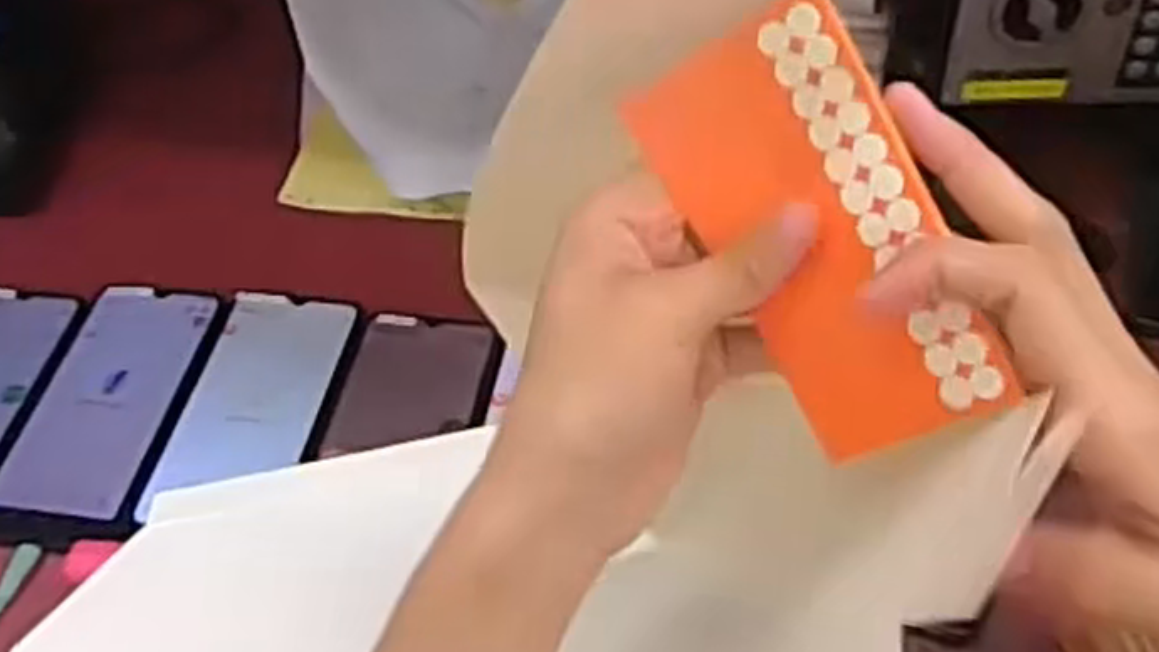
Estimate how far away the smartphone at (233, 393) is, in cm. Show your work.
Opposite edges: (250, 294), (142, 522)
True size across the line of sight ≈ 12.8 cm
Size in pixels = √((250 - 142)² + (522 - 294)²) = 252 px
Focal length ≈ 1300 px
Depth = focal length · true size / size in pixels = 1300 · 12.8 / 252 = 66.0 cm
